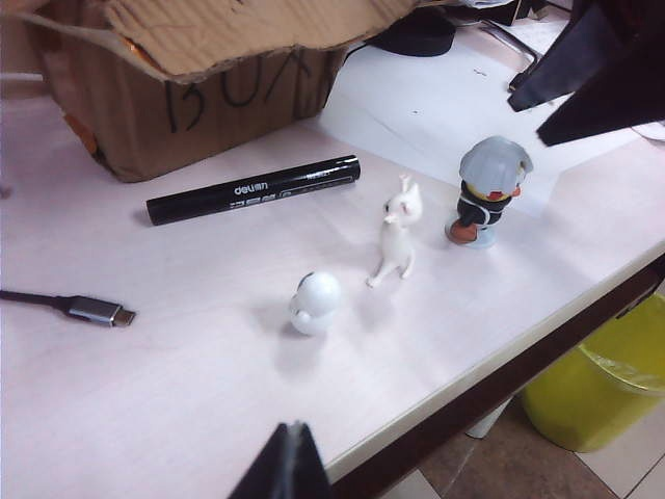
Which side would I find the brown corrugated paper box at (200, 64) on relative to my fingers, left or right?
I'm going with left.

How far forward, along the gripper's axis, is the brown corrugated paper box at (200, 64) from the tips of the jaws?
138 millimeters in the pointing direction.

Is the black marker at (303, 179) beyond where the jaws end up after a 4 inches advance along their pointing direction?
Yes

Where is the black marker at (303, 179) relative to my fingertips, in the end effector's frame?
The hand-frame displacement from the fingertips to the black marker at (303, 179) is 18 millimeters to the left, 30 millimeters down and 229 millimeters forward.

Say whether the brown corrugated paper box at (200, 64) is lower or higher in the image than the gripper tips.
In the image, the brown corrugated paper box at (200, 64) appears higher than the gripper tips.

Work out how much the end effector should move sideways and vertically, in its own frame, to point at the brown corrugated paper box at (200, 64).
The gripper should go 49 millimeters to the left and 52 millimeters up.

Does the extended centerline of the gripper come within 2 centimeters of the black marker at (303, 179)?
No

